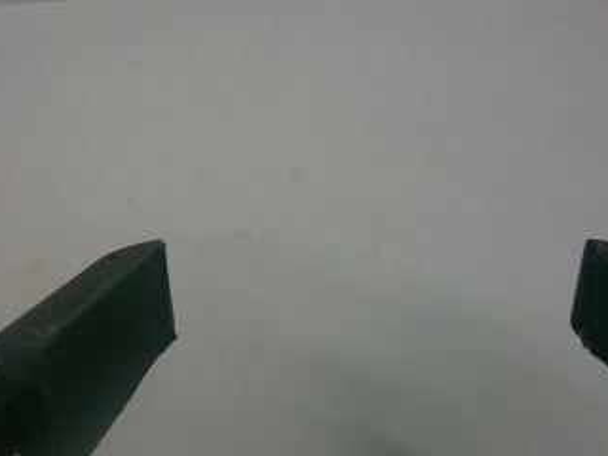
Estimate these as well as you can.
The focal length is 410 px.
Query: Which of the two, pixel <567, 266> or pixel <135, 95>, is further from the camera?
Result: pixel <135, 95>
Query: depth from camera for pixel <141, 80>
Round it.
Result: 0.28 m
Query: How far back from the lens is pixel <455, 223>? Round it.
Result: 0.18 m
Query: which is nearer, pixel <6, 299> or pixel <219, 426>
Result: pixel <219, 426>
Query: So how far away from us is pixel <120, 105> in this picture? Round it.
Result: 0.26 m
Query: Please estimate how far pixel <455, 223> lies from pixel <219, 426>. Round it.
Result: 0.13 m
